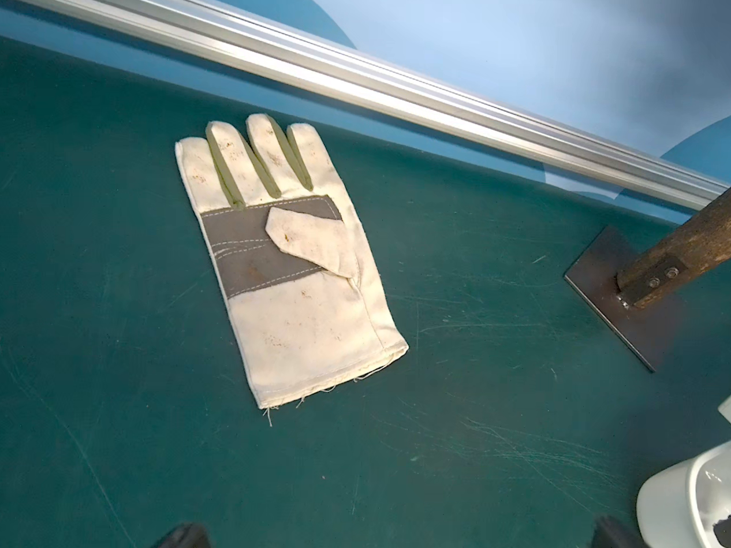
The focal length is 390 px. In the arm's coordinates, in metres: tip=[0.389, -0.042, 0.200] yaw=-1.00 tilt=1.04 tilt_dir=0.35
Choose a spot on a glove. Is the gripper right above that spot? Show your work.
Glove: at (315, 332)
Spot straight below the gripper: (297, 536)
Offset right in the image: about -0.004 m
Offset up in the image: about 0.129 m
Image right, in the arm's axes = (cos(yaw), sin(yaw)) = (cos(-1.00), sin(-1.00)) = (0.540, -0.841)
Image up, in the arm's axes = (-sin(yaw), cos(yaw)) = (0.841, 0.540)
Move = offset right * image right + offset up * image up = -0.004 * (0.540, -0.841) + 0.129 * (0.841, 0.540) = (0.106, 0.073) m
Goal = tip + move = (0.389, -0.042) + (0.106, 0.073) = (0.495, 0.031) m
Length of the move = sqrt(0.106^2 + 0.073^2) = 0.129 m
Lined up (within 0.02 m)? 0.129 >= 0.02, so no
